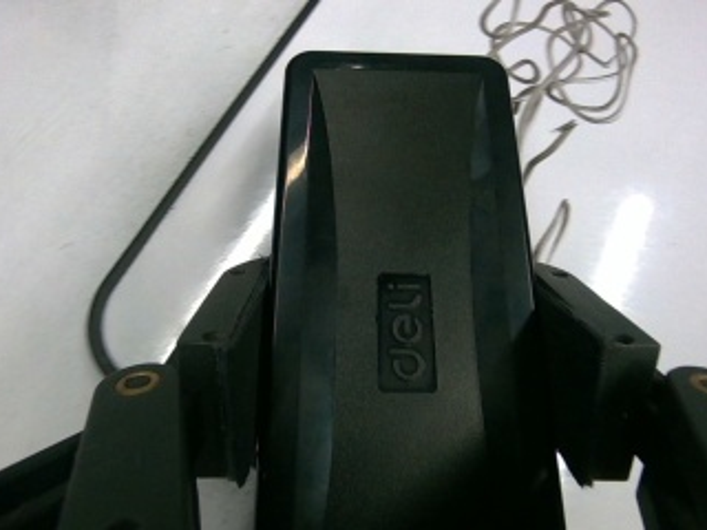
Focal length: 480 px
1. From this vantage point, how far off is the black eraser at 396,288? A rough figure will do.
Around 8 cm
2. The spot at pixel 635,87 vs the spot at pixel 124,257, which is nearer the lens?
The spot at pixel 124,257
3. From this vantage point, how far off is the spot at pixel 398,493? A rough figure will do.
Around 7 cm
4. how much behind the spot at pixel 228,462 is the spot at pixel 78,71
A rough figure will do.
Around 7 cm
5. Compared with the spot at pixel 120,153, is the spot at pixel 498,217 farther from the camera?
Nope
